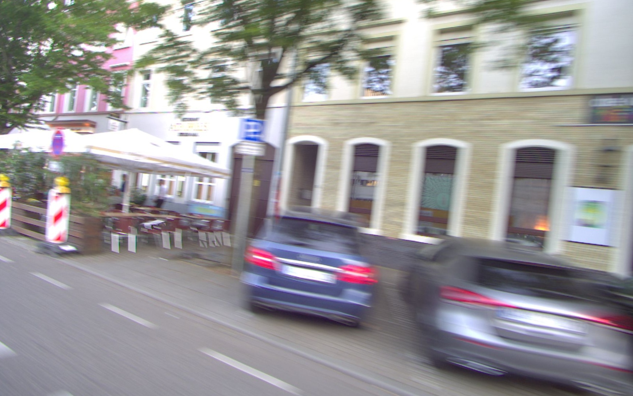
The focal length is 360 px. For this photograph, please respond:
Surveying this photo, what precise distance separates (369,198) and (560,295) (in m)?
11.9

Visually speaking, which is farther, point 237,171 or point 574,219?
point 237,171

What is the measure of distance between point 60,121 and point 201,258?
1706 centimetres

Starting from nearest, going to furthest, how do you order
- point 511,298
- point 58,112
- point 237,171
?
point 511,298 → point 237,171 → point 58,112

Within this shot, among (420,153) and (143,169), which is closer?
(420,153)

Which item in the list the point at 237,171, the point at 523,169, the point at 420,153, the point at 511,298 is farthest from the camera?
the point at 237,171

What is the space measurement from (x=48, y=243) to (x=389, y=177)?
29.1ft

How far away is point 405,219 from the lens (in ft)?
33.8

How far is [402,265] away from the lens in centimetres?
1019

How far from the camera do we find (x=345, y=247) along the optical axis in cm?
453

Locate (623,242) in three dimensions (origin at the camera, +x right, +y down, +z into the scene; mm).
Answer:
(6642, 927, 7941)

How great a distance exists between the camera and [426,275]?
192 inches

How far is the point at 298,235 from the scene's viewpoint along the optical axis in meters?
4.64

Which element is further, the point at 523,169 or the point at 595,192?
the point at 523,169

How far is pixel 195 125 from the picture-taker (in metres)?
14.8

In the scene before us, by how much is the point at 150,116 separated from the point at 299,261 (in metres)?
14.7

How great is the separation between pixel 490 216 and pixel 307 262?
660 centimetres

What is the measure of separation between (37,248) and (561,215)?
1177cm

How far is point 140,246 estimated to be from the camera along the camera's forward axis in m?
8.96

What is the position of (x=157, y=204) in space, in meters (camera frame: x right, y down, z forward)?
(-5.98, 0.25, 13.38)

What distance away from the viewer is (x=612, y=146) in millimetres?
7819

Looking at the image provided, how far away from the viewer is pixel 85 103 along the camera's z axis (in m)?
19.4

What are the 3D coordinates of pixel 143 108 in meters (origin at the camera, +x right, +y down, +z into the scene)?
(-8.26, -4.11, 17.09)
